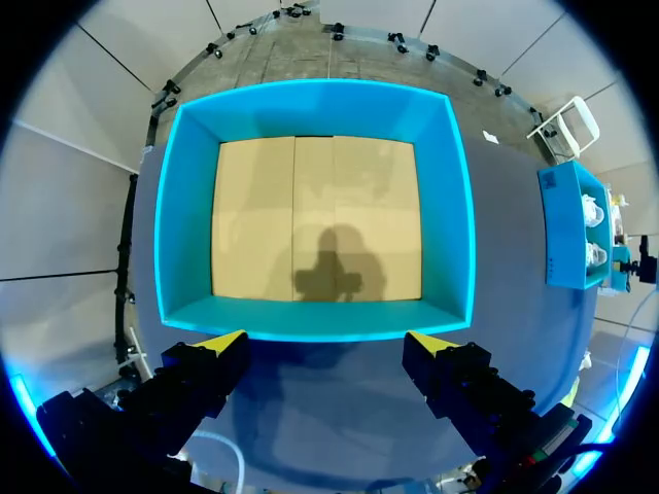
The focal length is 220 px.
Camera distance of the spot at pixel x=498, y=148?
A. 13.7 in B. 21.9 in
A.
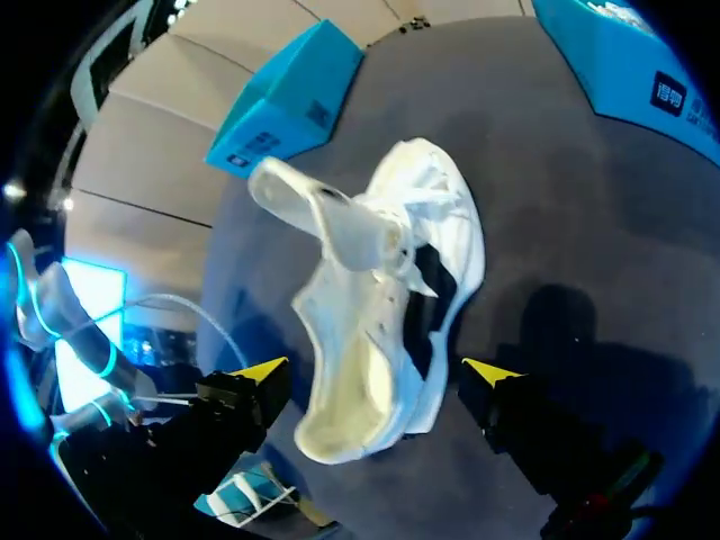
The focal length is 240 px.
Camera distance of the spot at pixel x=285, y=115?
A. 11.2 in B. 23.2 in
A.
